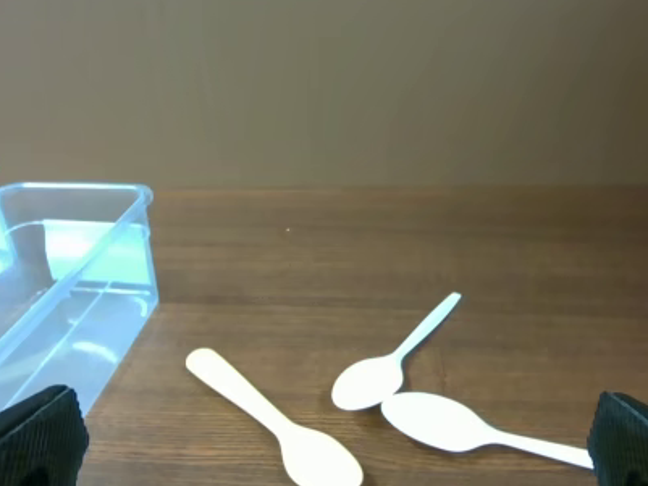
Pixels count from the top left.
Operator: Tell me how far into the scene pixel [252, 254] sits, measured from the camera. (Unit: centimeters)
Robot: 50.6 centimeters
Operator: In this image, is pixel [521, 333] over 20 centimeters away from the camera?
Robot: yep
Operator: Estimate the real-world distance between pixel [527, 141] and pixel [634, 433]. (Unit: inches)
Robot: 22.2 inches
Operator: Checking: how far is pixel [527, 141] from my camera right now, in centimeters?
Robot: 59.3 centimeters
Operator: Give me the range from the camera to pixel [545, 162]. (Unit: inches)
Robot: 23.8 inches
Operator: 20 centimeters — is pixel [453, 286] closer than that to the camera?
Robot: nope
